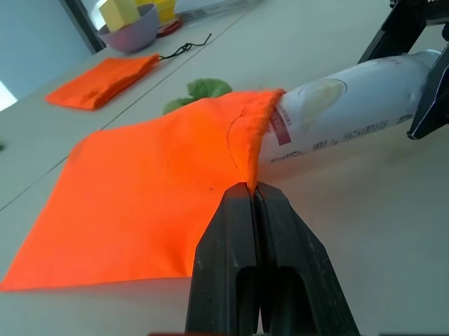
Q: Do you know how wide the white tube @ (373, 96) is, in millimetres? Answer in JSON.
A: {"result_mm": 37}
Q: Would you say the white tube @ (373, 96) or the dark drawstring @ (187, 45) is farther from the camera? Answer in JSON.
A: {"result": "dark drawstring"}
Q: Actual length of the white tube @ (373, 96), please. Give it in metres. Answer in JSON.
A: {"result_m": 0.086}
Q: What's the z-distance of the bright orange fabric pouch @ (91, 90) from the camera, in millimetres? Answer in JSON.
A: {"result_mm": 425}
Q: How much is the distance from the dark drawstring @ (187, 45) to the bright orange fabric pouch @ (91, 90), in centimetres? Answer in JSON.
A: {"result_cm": 17.3}
